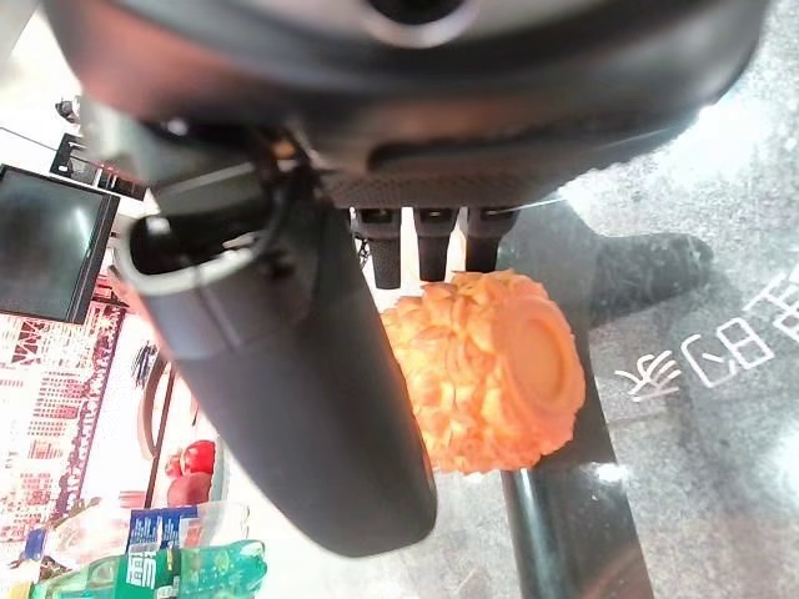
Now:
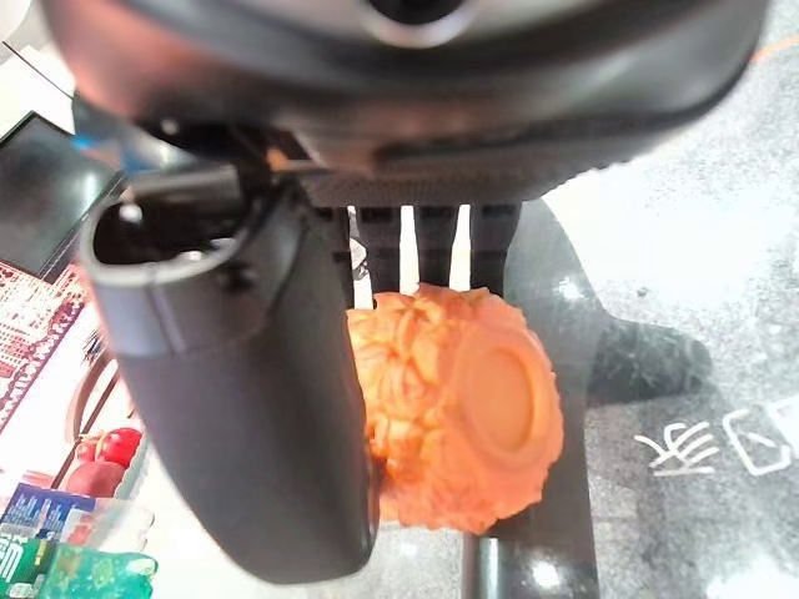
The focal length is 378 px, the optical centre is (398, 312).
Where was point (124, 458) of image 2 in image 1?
[207, 466]
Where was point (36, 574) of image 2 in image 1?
[172, 577]
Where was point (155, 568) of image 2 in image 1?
[263, 548]
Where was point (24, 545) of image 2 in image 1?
[155, 558]
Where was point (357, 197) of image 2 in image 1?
on the gripper
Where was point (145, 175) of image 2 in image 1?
moved
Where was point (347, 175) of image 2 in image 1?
on the gripper
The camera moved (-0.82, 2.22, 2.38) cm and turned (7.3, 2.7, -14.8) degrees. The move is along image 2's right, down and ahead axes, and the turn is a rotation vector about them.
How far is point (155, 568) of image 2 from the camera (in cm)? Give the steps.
Match in image 1: (263, 548)
Lens distortion: small
Corrected for the turn = (263, 548) rotated by (-7.3, -2.7, 14.8) degrees = (160, 576)
Parallax in y = 576 − 568 = 8 px, too small to triangulate
Estimated depth ≈ 36.6 cm
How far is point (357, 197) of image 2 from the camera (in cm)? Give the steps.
Match in image 1: it moves with the camera, so can't triangulate
Estimated depth ≈ 7.6 cm
